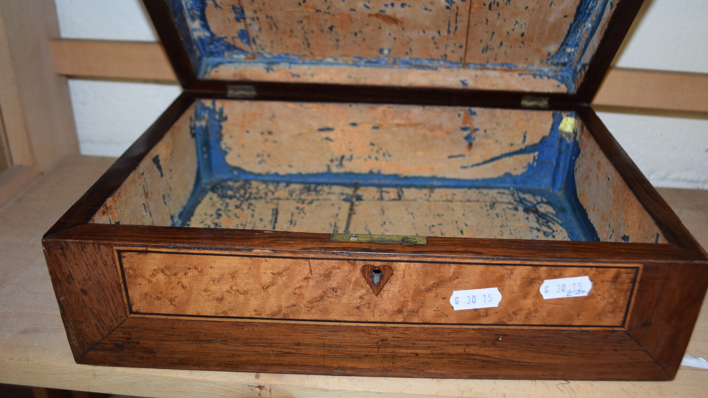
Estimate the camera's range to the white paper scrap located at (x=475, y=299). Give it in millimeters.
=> Somewhere near 309 millimeters.
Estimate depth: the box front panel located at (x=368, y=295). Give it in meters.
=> 0.311 meters.
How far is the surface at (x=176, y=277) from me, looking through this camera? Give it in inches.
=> The surface at (x=176, y=277) sits about 12.2 inches away.
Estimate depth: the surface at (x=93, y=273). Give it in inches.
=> That's 12.1 inches.
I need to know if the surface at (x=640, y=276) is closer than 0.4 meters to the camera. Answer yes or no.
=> Yes
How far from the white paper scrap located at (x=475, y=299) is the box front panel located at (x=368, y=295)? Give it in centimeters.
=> approx 5.4 centimeters
